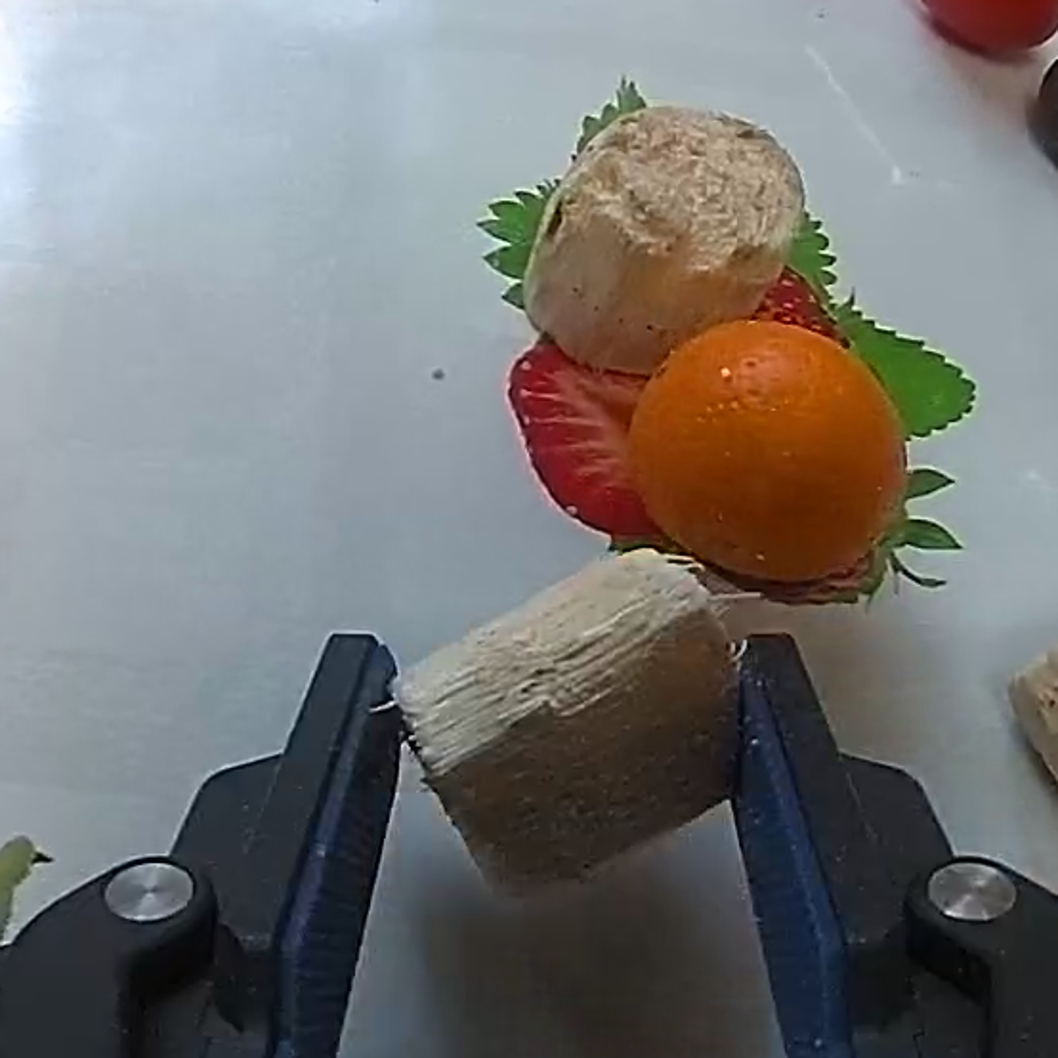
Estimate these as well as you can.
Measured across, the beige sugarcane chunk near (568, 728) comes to three centimetres.
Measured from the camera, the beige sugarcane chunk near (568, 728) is ten centimetres away.
